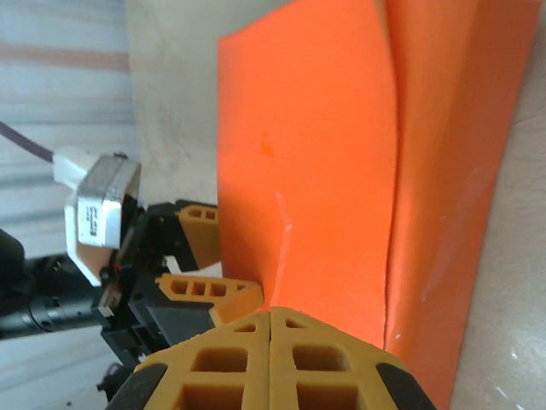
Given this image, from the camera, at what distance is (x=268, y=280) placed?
205mm

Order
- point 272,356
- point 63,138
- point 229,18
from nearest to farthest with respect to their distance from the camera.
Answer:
point 272,356 < point 229,18 < point 63,138

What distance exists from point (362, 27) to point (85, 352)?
87.8 cm

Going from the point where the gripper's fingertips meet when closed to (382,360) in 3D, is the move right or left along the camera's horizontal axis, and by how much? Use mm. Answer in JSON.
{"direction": "right", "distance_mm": 21}

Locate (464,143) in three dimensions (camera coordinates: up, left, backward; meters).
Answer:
(0.022, -0.071, -0.122)

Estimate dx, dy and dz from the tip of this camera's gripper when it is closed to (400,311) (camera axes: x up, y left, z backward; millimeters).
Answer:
(-9, -51, -38)

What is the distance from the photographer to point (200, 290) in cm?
21.1

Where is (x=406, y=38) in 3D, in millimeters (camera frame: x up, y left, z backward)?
(52, -43, -107)

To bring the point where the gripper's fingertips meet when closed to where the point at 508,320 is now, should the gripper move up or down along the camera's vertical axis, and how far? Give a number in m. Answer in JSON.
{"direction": "down", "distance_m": 0.024}

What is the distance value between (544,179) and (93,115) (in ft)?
2.364

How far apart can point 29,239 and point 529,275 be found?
0.770 meters

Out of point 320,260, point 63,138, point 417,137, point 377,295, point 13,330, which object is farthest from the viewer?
point 63,138

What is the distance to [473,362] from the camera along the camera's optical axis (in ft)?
0.589

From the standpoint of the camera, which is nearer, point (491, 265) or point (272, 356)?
point (272, 356)

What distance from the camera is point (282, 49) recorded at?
0.507ft

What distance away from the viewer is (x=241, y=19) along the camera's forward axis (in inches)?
12.26

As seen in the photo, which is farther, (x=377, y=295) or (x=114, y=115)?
(x=114, y=115)

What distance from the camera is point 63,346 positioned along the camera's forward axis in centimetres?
72.3

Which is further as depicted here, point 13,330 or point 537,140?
point 13,330

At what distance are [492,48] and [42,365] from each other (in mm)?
903

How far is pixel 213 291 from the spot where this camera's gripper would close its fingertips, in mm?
125

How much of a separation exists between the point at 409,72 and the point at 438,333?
0.120m

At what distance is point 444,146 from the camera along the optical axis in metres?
0.115

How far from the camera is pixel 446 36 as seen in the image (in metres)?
0.104

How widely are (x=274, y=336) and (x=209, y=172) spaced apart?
35.8 cm

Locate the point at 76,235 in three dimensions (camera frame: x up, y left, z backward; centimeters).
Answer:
(-1.8, 10.6, -18.2)

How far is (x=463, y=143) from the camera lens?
12.2 centimetres
